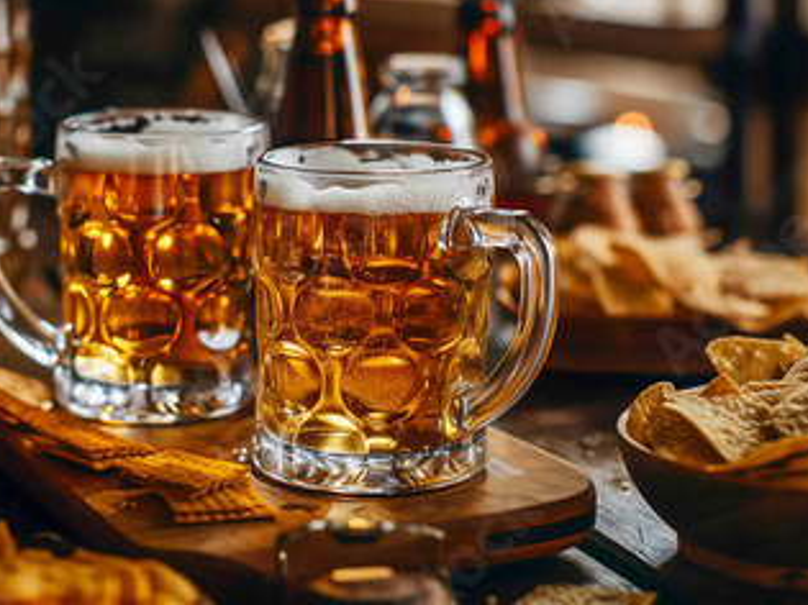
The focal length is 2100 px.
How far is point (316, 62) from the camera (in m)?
0.94
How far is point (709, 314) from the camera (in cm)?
96.9
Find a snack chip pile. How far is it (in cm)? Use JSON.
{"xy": [119, 455], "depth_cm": 81.5}
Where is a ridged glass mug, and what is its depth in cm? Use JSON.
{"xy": [386, 314], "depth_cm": 79.8}
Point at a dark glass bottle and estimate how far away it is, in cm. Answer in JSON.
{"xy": [498, 91], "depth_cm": 111.1}
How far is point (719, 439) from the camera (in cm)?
74.2
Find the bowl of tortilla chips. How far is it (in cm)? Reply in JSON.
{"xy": [675, 298], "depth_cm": 98.6}
